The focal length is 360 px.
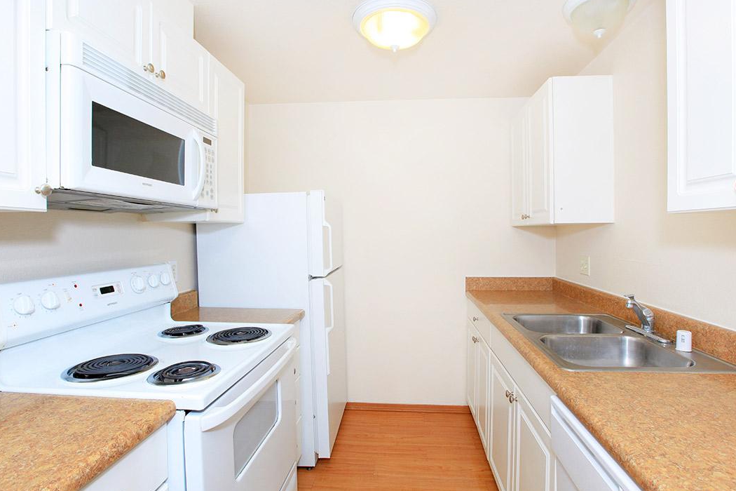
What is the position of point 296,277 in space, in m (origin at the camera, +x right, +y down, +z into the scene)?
(-0.40, 0.18, 2.10)

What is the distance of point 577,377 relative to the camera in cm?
104

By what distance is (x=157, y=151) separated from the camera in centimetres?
130

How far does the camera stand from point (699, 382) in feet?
3.25

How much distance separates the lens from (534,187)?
2168 millimetres

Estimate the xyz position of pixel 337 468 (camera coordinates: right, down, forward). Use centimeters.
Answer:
(-17, 131, 215)

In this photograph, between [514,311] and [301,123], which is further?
[301,123]

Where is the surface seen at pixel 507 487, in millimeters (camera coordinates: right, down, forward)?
(629, 1078, 1604)

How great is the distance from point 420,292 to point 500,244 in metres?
0.71

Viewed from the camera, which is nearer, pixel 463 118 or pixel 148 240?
pixel 148 240

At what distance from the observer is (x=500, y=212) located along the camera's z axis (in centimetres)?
270

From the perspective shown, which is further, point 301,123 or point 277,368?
point 301,123

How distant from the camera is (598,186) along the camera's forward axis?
6.26 ft

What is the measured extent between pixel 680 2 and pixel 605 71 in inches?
43.8

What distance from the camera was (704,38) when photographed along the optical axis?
0.89m

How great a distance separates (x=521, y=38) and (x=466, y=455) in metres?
2.42

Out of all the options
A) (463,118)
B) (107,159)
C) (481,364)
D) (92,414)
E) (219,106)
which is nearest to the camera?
(92,414)

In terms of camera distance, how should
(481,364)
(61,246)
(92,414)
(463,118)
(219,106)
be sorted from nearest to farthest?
(92,414) → (61,246) → (219,106) → (481,364) → (463,118)

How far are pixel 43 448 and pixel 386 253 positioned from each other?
222 cm

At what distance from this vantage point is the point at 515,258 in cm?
270

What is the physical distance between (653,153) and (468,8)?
1.05m

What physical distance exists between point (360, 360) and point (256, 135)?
1.95 metres

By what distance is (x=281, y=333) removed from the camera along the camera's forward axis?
5.23 ft
